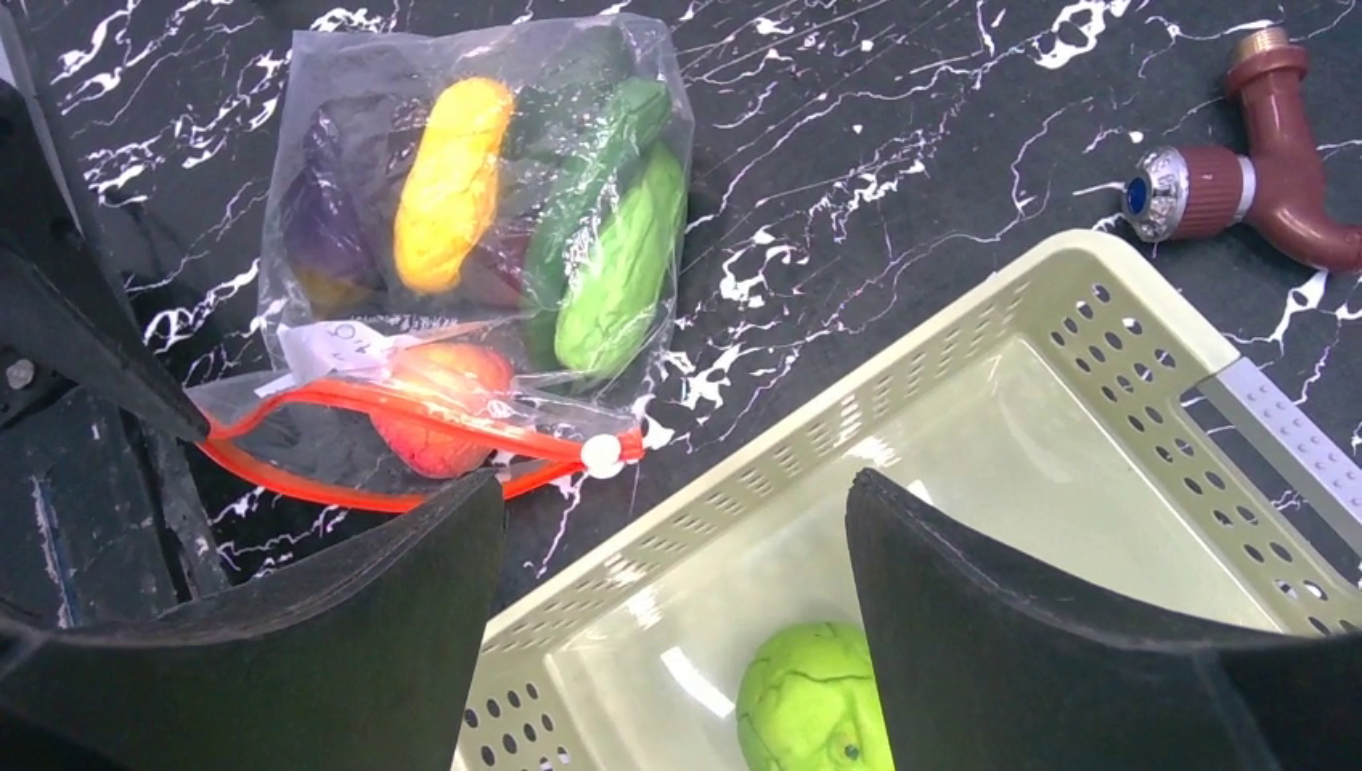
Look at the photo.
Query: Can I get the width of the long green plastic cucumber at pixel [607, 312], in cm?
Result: 3.9
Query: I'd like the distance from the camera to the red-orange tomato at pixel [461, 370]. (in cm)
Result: 30.8
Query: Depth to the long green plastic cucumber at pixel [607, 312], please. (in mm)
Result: 319
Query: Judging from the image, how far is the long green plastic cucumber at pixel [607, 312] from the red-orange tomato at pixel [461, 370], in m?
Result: 0.070
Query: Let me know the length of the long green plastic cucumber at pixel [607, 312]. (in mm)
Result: 111
